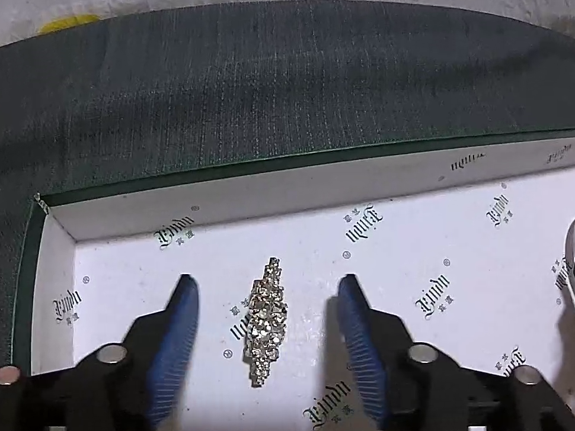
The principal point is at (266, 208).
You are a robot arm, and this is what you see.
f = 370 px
Where is the brooch located with respect to the camera? Answer as x, y, z in centimeters, with axes x forward, y left, z up. [12.6, 0.1, -4.6]
